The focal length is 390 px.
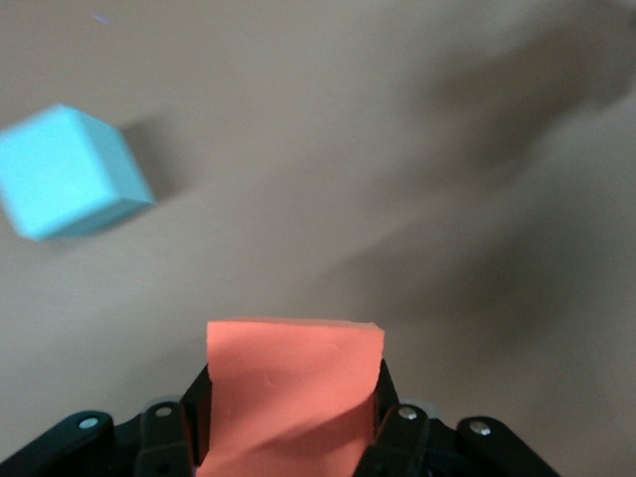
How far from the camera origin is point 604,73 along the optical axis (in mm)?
297

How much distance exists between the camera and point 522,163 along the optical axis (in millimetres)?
298

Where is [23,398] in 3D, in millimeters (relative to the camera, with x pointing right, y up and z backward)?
(-225, -118, -289)

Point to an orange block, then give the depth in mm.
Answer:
(293, 383), 129 mm

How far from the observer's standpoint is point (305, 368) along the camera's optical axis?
129mm

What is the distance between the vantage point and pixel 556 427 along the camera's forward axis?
31.0 centimetres

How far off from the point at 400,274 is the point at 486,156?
0.113 metres

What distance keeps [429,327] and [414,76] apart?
0.634ft

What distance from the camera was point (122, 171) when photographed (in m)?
0.262

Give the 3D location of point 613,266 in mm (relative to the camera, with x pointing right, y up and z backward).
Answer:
(235, -19, -306)

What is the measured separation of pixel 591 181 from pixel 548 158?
40 millimetres

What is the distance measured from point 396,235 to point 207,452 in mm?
208

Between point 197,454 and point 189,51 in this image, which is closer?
point 197,454

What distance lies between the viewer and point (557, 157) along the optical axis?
0.299 meters

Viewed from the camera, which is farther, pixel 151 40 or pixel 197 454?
pixel 151 40

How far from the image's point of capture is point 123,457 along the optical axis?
103 mm

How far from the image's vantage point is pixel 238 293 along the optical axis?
29.3 centimetres

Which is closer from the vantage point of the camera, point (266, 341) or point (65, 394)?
point (266, 341)
